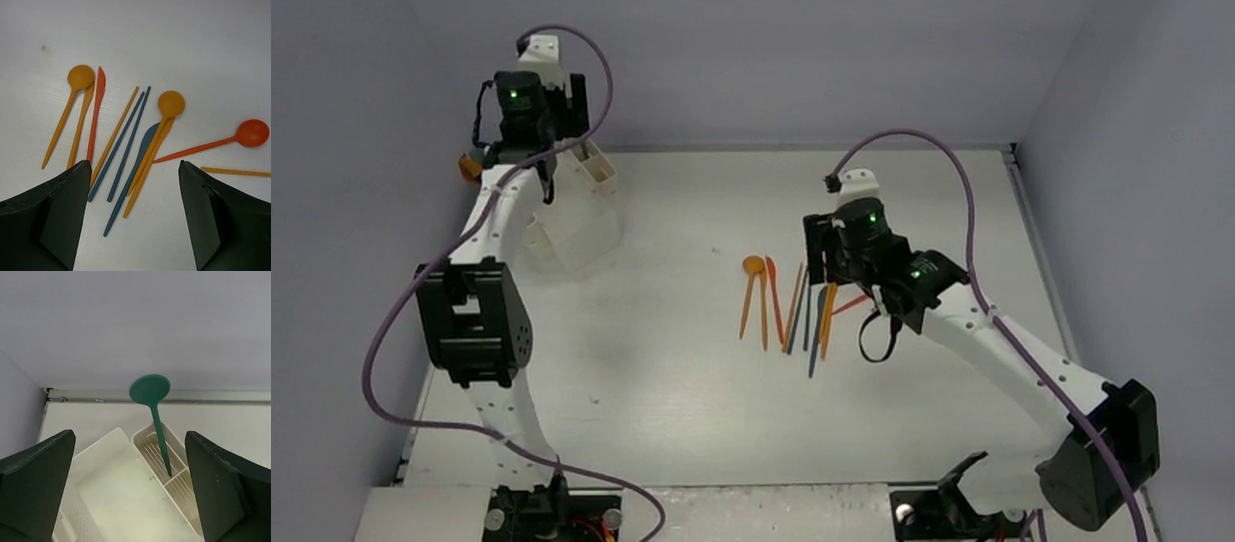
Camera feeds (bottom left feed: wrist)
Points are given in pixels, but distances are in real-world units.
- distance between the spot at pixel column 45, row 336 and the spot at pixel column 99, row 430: 18cm
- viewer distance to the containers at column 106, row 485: 37cm
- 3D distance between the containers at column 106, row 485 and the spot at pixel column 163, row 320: 27cm
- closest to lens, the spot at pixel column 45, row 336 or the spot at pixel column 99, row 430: The spot at pixel column 45, row 336
